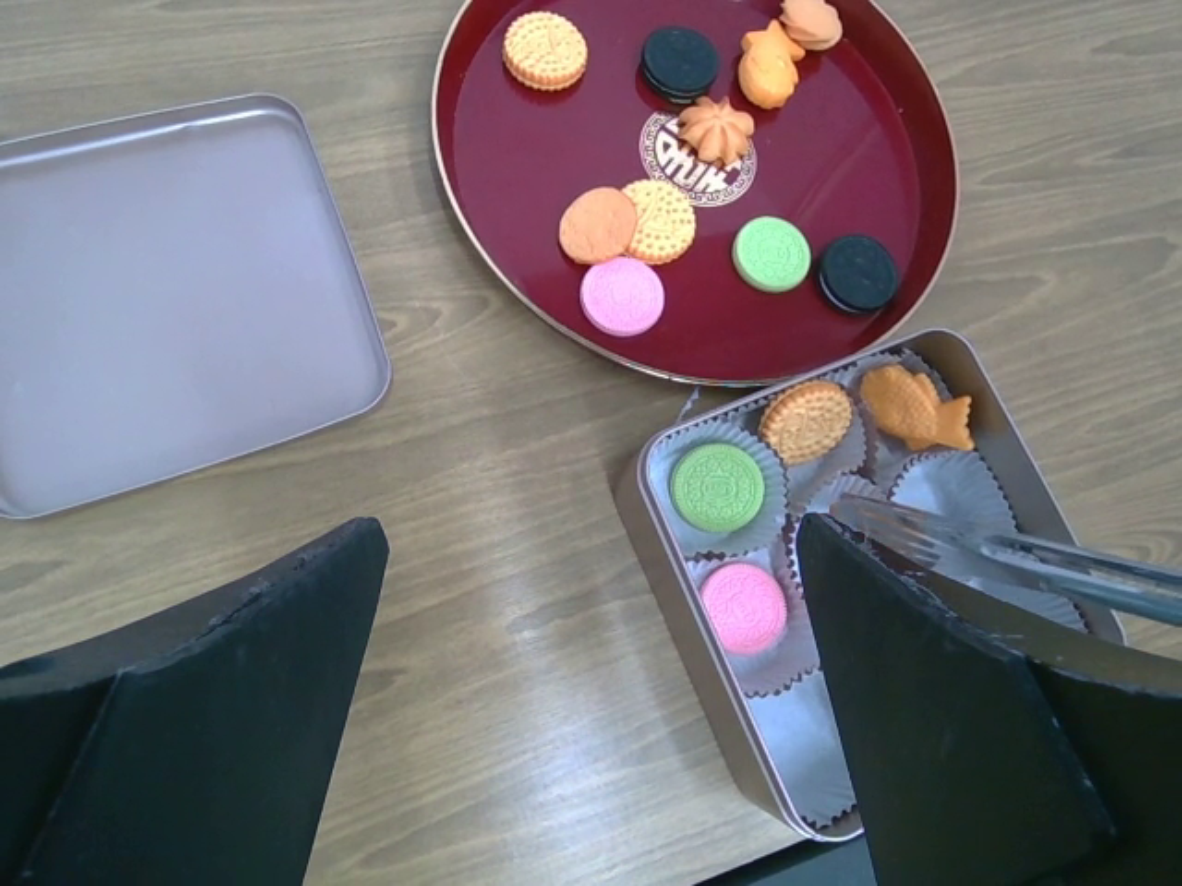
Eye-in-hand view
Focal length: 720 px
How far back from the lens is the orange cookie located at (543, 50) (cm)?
40.0
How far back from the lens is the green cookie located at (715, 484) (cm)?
35.1
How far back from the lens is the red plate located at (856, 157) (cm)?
43.1
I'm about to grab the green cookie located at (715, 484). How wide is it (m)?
0.045
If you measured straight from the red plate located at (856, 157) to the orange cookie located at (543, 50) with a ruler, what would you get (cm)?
19.4
